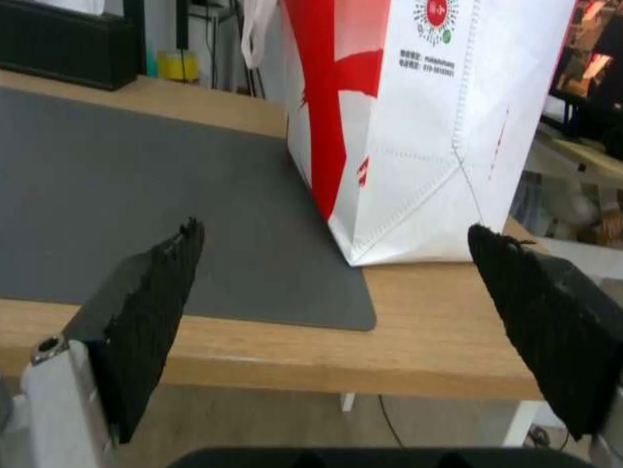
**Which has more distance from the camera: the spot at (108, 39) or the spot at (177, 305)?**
the spot at (108, 39)

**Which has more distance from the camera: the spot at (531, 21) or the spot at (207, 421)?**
the spot at (207, 421)

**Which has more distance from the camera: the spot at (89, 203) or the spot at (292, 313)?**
the spot at (89, 203)

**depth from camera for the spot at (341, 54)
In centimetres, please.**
around 31.2 cm

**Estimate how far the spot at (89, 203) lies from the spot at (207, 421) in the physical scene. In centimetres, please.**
around 98.0 cm

